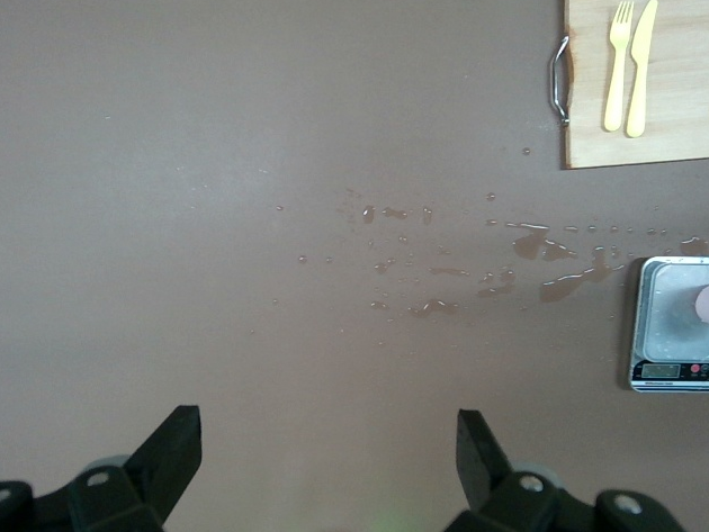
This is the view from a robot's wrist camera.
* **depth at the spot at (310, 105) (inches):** 24
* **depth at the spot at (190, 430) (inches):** 6
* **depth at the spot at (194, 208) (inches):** 24
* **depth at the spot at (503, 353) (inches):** 26
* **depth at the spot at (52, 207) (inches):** 25
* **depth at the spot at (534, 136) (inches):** 24
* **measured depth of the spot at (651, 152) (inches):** 23
